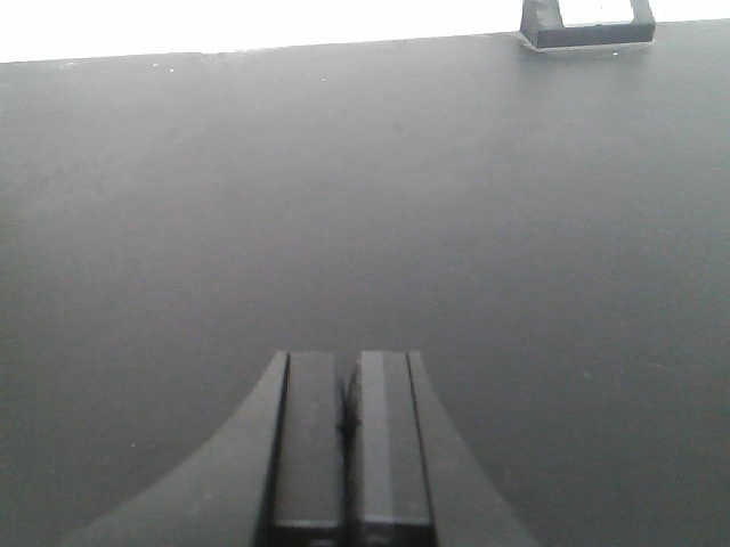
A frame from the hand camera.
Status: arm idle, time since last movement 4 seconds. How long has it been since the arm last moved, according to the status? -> The status says it has been 4 seconds.
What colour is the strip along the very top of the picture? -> The strip along the top is bright white.
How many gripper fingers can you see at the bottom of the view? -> There are two gripper fingers.
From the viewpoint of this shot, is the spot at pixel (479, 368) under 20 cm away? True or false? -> False.
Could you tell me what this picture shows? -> It shows a gripper pointing out over a mostly empty dark grey surface, with part of a dark frame-like object at the upper right and a bright white area beyond the edge.
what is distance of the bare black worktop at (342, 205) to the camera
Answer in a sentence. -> Measured from the camera, the bare black worktop at (342, 205) is 43.8 cm away.
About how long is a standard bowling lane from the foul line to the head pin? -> About 18 metres (60 feet)
